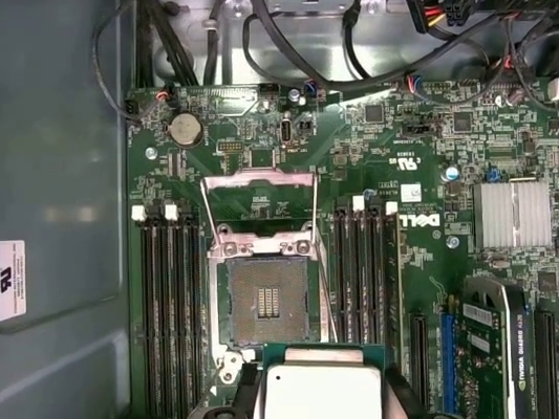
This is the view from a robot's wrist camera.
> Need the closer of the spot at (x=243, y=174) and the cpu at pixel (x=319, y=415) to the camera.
The cpu at pixel (x=319, y=415).
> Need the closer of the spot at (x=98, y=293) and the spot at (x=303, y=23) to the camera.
The spot at (x=98, y=293).
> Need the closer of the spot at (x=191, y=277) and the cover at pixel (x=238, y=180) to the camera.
The cover at pixel (x=238, y=180).
